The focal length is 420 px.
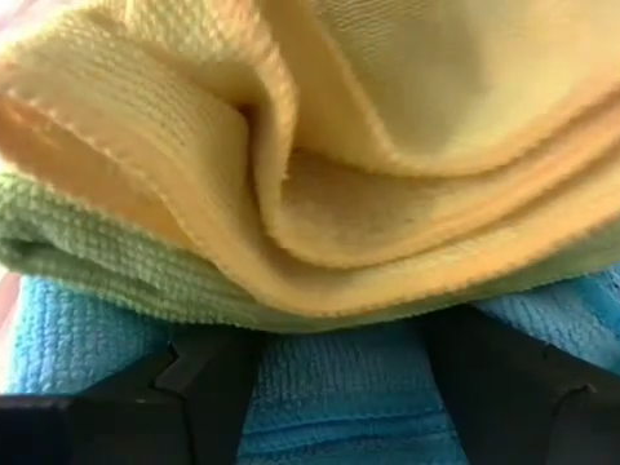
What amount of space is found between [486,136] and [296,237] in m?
0.036

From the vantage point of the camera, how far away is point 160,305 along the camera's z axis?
0.072 m

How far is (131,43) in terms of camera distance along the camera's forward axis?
0.059 meters

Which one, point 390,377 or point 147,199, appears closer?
point 147,199

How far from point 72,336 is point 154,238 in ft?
0.089

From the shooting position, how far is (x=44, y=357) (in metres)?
0.073

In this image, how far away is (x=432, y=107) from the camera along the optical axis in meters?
0.075

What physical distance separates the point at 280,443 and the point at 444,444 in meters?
0.038

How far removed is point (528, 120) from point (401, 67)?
0.079ft

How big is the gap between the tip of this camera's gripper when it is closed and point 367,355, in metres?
0.016

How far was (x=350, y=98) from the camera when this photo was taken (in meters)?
0.071

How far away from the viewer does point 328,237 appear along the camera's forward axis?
0.073 m

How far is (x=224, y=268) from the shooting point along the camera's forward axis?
67 mm

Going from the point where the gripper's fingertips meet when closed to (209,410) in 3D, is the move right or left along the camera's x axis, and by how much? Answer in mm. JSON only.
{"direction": "left", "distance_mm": 25}

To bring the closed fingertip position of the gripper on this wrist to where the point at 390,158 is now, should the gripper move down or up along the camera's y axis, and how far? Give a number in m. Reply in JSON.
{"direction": "up", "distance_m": 0.033}

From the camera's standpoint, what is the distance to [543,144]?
6.8 cm

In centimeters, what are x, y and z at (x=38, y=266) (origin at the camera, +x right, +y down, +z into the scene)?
(-4.4, 0.6, 6.6)

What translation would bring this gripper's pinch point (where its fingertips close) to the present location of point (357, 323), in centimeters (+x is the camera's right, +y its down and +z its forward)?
(0.0, -0.3, -2.9)

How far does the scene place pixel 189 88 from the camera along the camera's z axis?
0.205ft

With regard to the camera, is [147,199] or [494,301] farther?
[494,301]

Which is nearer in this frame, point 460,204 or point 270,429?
point 460,204

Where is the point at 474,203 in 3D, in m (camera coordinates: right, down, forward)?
(0.028, -0.005, 0.070)

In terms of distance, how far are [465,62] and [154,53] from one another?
5.2cm

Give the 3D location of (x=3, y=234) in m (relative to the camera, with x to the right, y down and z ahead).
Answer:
(-0.046, 0.000, 0.061)
